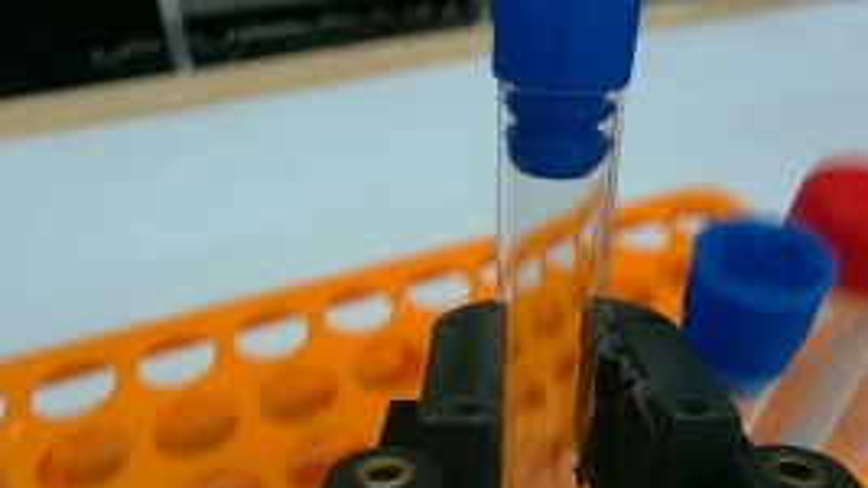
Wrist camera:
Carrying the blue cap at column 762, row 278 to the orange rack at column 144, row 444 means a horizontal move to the left in the frame.
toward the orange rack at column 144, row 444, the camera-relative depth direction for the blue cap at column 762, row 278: farther
